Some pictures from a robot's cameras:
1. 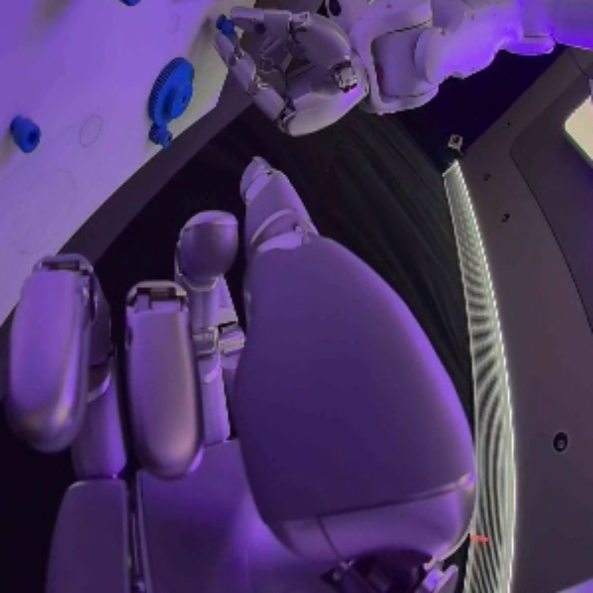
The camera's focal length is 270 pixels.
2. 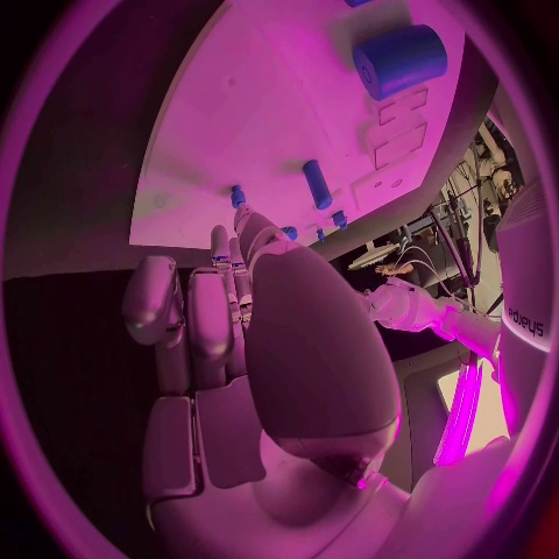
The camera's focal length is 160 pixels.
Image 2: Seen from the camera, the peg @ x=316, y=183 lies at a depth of 13 cm.
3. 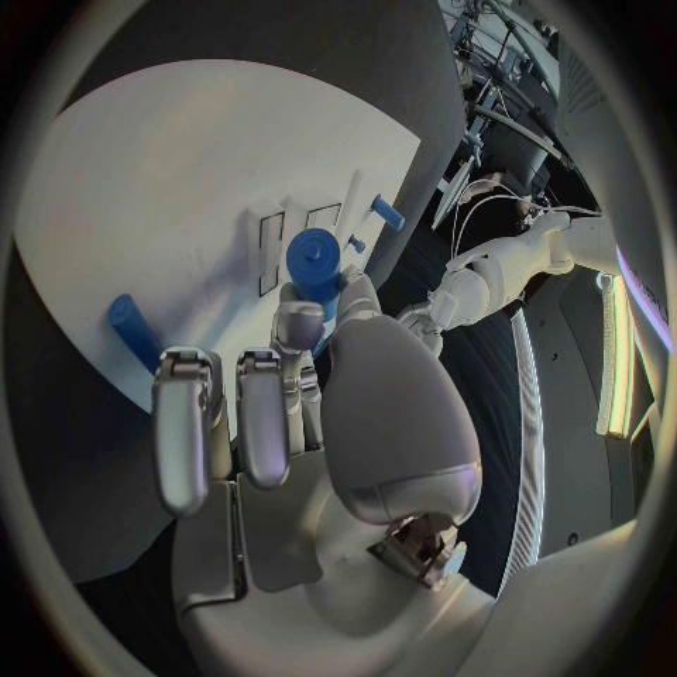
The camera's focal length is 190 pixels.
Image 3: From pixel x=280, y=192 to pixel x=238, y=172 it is 3 cm.
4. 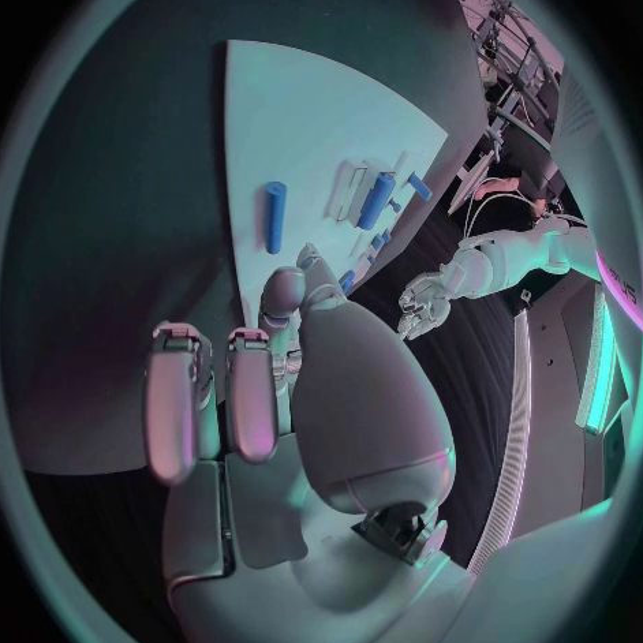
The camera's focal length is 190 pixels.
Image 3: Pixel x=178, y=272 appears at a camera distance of 8 cm.
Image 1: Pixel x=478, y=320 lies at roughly 190 cm from the camera.
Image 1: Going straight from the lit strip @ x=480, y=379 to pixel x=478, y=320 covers 45 cm.
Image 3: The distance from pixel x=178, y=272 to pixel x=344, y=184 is 15 cm.
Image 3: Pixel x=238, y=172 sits 8 cm from the camera.
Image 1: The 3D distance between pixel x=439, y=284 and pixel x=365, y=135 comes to 95 cm.
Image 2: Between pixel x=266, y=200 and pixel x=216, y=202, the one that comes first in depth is pixel x=216, y=202.
